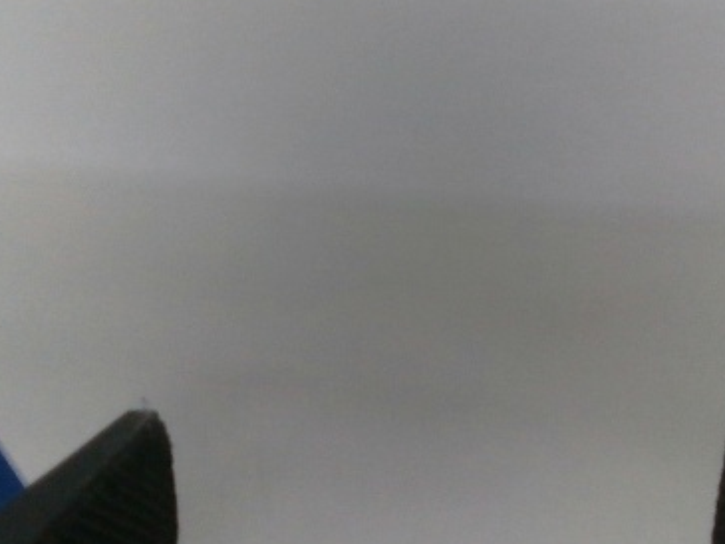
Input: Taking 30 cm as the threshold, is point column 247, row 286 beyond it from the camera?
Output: yes
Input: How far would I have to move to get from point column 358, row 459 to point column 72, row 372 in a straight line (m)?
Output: about 0.202 m
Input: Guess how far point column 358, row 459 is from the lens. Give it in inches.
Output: about 20.8 in
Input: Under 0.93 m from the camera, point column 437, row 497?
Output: yes
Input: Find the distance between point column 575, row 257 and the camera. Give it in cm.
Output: about 62.9 cm
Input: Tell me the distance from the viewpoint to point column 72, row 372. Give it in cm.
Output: about 59.3 cm
